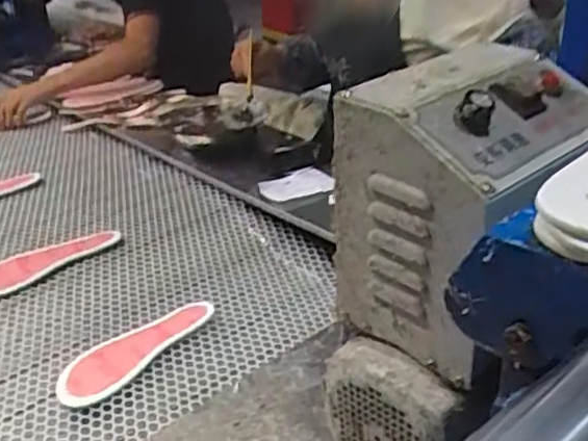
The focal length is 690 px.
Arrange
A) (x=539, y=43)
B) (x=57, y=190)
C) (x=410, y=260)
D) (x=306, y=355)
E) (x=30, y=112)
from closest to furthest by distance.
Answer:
(x=410, y=260), (x=306, y=355), (x=539, y=43), (x=57, y=190), (x=30, y=112)

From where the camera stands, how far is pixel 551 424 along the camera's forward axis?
25.6 cm

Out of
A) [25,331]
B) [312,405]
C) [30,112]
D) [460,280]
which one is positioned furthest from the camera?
[30,112]

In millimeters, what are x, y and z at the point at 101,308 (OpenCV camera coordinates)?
(-289, 132, 1030)

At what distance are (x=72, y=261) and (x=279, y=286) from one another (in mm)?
326

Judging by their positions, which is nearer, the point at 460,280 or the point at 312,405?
the point at 460,280

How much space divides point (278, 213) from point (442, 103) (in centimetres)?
70.4

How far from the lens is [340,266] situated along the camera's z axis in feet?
1.92

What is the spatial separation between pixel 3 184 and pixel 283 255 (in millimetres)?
548

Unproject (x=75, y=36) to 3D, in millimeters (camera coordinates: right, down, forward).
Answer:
(-576, -484, 1811)

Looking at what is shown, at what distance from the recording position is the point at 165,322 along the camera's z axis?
925 millimetres

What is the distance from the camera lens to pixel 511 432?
0.25 meters

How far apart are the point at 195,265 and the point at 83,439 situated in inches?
13.80

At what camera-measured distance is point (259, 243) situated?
3.732ft

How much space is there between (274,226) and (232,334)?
0.26 metres

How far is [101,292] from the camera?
3.459 feet

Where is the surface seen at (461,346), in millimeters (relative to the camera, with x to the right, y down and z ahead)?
(125, 94, 513)

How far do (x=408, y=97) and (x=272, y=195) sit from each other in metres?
0.67

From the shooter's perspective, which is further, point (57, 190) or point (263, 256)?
point (57, 190)

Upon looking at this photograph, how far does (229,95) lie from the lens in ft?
4.69

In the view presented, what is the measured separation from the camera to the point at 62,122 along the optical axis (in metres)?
1.54

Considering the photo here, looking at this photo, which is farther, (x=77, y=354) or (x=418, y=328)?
(x=77, y=354)

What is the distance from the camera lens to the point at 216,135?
4.376 feet
